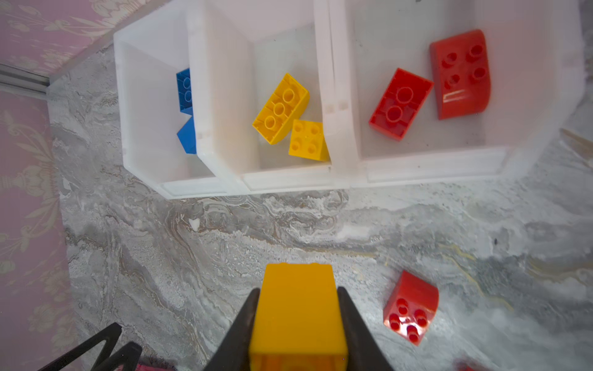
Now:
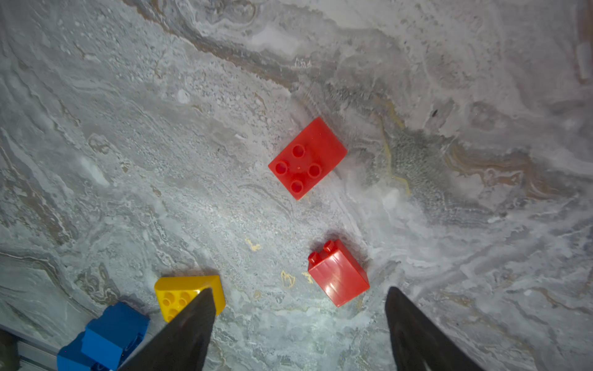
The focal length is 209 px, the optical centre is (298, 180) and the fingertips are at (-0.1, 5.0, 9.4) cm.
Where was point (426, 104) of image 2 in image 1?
[484, 237]
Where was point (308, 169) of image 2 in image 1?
[416, 316]
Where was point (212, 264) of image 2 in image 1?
out of view
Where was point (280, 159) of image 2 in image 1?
[390, 314]
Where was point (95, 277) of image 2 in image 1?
out of view
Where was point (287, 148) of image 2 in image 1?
[391, 301]
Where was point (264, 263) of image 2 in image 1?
out of view
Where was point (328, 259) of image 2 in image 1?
out of view
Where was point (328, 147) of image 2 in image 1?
[423, 297]
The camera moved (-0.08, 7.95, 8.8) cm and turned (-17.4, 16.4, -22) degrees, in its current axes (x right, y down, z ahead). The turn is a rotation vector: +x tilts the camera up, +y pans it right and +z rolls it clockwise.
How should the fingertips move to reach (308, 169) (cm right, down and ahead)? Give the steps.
Same point in image 1: (416, 316)
Lens distortion: small, but non-square pixels can throw off triangulation
Estimated depth ≈ 13.8 cm
Right of the camera = (x − centre x) × depth / focal length = (308 − 298) × 13.8 / 209 = 0.7 cm
Down from the camera = (y − centre y) × depth / focal length = (169 − 180) × 13.8 / 209 = -0.7 cm
From the fingertips = (right, down, depth) − fingertips = (0.7, -0.7, 13.8) − (-0.1, 5.0, 9.4) = (0.8, -5.7, 4.4) cm
Would the fingertips close on that exact spot? no
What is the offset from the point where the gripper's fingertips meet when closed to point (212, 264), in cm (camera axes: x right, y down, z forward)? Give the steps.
Same point in image 1: out of view, so can't triangulate
Estimated depth ≈ 19.4 cm
Right of the camera ≈ -8.0 cm
Down from the camera ≈ 7.3 cm
From the fingertips = (right, down, depth) − fingertips = (-8.0, 7.3, 19.4) − (-0.1, 5.0, 9.4) = (-7.9, 2.3, 10.0) cm
Would the fingertips close on that exact spot? no
